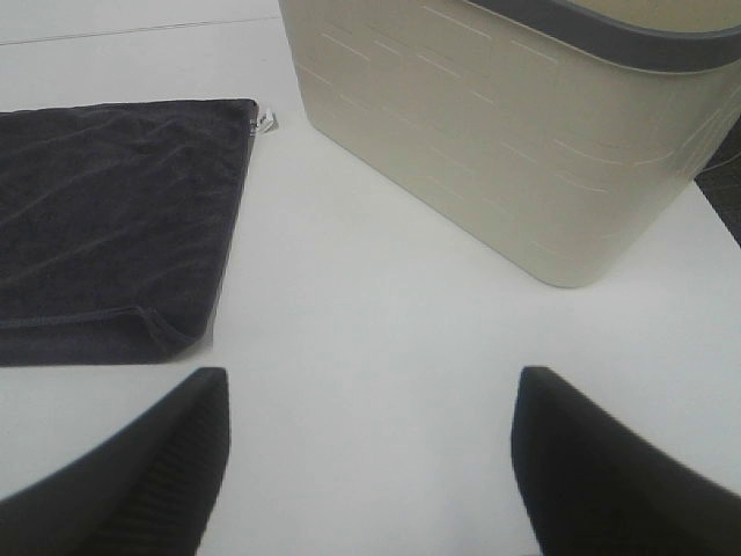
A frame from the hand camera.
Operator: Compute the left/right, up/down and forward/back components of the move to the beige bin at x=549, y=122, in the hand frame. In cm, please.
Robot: right by 10.5, then up by 2.7, then forward by 22.8
